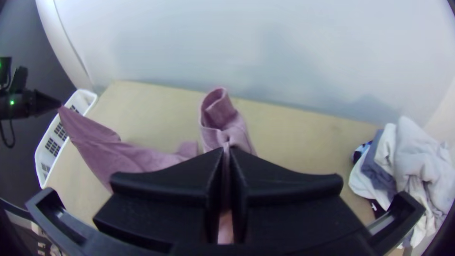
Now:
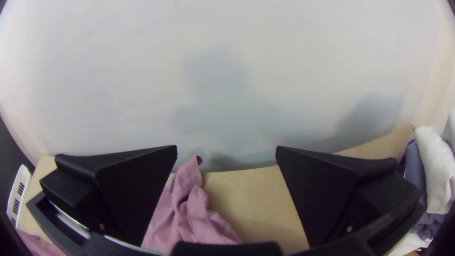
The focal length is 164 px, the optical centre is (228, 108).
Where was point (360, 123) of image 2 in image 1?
[362, 110]
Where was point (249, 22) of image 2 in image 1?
[311, 37]
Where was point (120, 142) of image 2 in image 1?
[217, 76]
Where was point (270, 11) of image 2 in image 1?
[322, 34]
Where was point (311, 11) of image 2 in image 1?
[342, 39]
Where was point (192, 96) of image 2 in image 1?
[274, 61]
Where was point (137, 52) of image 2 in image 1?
[254, 32]
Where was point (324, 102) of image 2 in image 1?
[339, 86]
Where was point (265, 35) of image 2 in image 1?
[317, 44]
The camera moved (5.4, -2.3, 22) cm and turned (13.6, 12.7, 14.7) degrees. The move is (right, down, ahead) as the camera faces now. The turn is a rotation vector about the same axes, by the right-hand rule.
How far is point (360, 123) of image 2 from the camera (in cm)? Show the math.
In image 1: (362, 110)
Lens distortion: too large to triangulate
Estimated depth ≈ 26.6 cm
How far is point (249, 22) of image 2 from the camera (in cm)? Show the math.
In image 1: (311, 37)
Lens distortion: too large to triangulate
Estimated depth ≈ 16.1 cm
